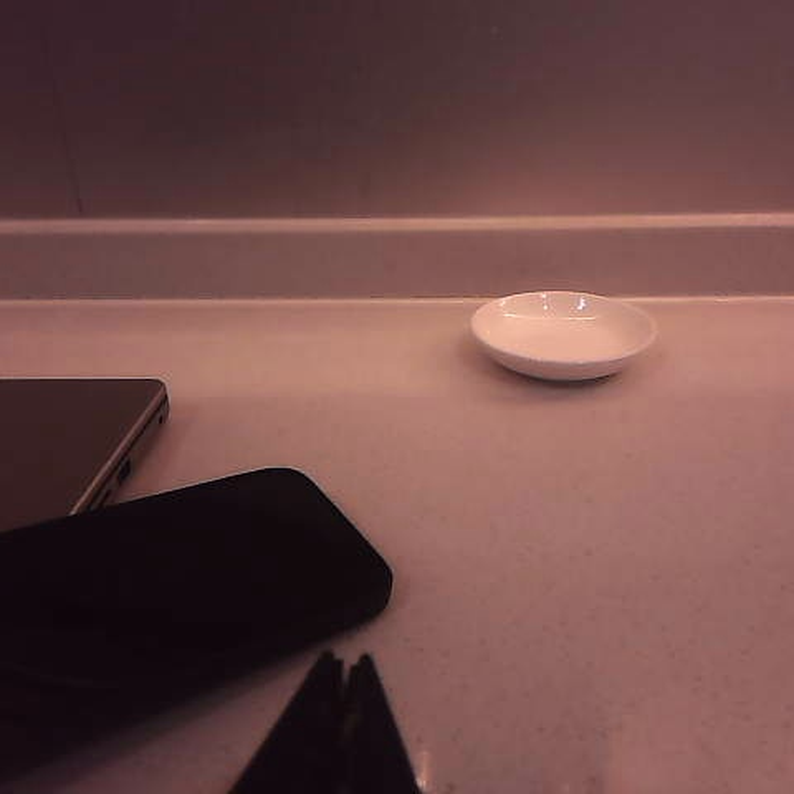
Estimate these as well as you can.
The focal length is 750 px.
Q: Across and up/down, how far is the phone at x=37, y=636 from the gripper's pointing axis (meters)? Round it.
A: left 0.10 metres and down 0.09 metres
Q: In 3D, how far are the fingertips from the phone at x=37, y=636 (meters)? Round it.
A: 0.17 metres
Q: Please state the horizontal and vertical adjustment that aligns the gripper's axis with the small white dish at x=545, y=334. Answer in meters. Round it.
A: right 0.08 metres and down 0.12 metres
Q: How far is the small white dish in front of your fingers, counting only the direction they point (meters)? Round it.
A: 0.34 metres
